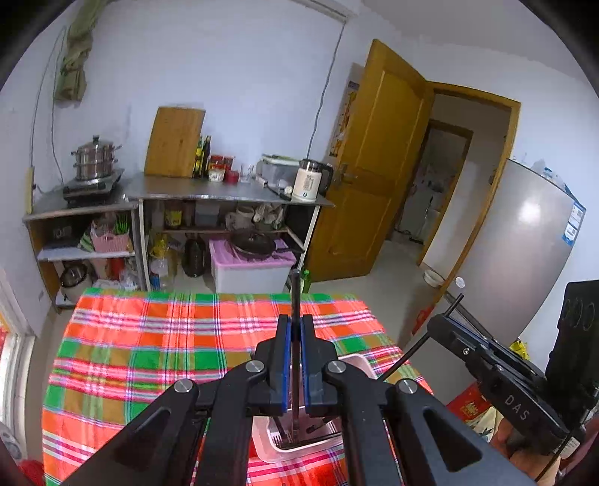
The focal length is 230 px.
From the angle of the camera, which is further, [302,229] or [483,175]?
[483,175]

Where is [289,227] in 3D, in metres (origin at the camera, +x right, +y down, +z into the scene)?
(-0.054, -0.252, 1.708)

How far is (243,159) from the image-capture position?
1424 millimetres

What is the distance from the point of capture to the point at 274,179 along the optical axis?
1400 millimetres

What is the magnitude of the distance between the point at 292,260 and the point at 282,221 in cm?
36.2

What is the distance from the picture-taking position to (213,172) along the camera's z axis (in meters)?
1.270

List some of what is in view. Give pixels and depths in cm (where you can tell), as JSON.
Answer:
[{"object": "steel shelf", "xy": [225, 194], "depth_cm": 110.8}, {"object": "plaid-clothed bench", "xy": [149, 336], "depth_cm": 36.0}, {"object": "pink utensil basket", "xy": [356, 360]}]

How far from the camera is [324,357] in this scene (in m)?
0.086

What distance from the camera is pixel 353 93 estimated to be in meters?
1.349

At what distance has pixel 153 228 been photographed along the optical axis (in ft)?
4.012

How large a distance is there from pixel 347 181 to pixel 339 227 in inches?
14.26

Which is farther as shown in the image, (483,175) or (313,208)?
(483,175)

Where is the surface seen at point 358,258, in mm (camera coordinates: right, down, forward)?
(549, -31, 2020)

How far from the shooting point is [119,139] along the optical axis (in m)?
0.945

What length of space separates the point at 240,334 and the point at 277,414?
1.312ft

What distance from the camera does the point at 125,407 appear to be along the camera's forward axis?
22.3 cm

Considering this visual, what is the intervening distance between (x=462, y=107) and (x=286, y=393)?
3433 mm

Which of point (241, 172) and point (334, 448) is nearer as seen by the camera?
point (334, 448)
